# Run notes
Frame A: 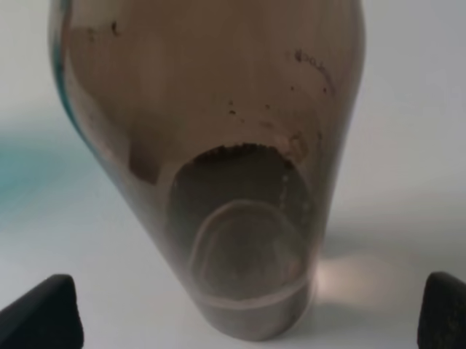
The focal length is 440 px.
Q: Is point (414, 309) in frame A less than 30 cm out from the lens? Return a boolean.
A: True
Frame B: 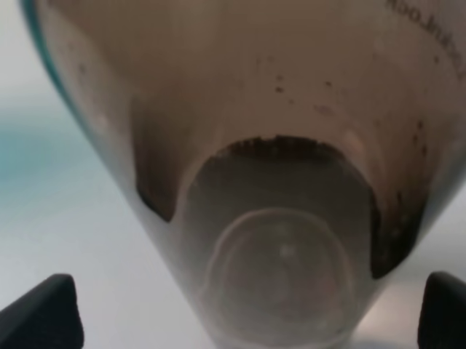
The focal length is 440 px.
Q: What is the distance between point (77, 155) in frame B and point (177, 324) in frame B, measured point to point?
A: 10.9 cm
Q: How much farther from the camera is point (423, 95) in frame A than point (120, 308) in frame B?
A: 9.0 cm
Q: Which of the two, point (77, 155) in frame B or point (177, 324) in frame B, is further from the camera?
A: Point (77, 155) in frame B
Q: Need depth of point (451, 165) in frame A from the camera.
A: 25.9 cm
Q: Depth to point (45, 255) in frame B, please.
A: 21.2 cm
